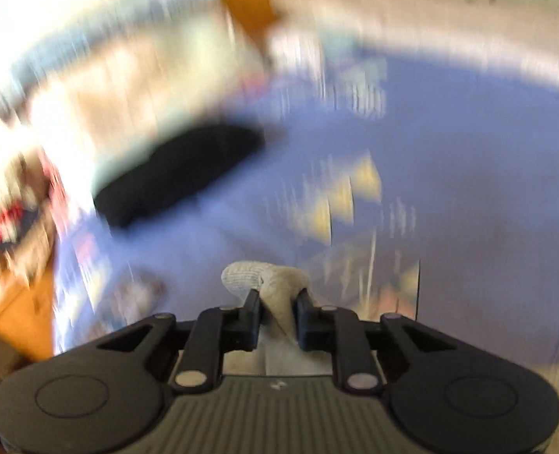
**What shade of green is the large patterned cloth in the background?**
It isn't green; it's blue.

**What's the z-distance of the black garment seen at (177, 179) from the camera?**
About 416 mm.

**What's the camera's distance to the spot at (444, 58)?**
The spot at (444, 58) sits about 543 mm away.

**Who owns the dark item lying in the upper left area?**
Can't tell from the photo.

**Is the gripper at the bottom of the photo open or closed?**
It is mostly closed, with fabric between its fingertips.

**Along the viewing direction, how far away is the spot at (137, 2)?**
Roughly 456 mm.

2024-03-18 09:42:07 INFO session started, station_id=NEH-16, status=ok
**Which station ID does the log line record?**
The log line records the station ID NEH-16.

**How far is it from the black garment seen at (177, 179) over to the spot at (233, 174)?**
Somewhere around 86 mm.

